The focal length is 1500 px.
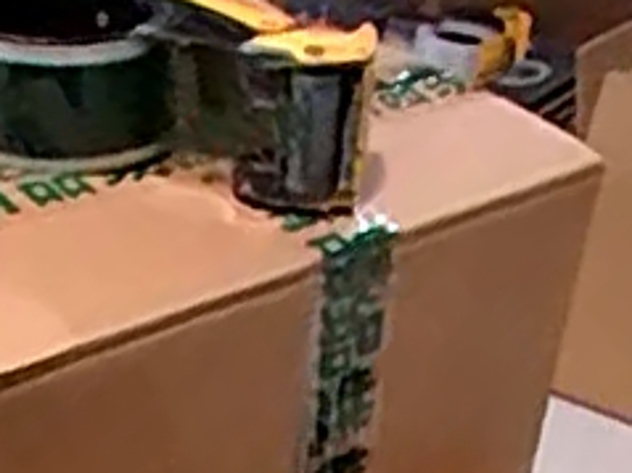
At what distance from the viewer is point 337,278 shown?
23.13 inches

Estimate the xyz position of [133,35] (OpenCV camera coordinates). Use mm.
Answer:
(-72, -79, 590)

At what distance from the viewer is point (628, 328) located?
4.584 feet

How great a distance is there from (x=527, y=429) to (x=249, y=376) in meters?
0.262

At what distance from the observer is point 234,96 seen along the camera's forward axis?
594 mm

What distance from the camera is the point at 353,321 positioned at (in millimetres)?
600

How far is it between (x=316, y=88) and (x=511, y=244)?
238mm

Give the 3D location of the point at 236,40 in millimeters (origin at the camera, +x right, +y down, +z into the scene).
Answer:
(-32, -78, 596)

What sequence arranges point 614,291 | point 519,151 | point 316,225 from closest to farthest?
point 316,225 → point 519,151 → point 614,291

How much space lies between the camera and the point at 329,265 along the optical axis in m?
0.579

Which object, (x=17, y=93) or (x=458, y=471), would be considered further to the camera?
(x=458, y=471)

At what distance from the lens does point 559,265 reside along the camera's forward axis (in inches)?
30.25

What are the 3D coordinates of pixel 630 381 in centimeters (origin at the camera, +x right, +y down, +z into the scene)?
(29.4, 13.6, 140.2)

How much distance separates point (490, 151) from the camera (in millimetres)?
768

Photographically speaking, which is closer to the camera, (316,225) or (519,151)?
(316,225)

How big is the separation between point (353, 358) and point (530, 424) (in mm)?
228

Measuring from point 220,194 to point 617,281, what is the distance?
34.17 inches

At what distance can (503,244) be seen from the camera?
782mm

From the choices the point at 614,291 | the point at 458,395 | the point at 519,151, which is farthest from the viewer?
the point at 614,291

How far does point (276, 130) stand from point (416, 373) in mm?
295

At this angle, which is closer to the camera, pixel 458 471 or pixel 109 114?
pixel 109 114

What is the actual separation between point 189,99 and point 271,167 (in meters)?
0.048

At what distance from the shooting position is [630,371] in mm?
1402
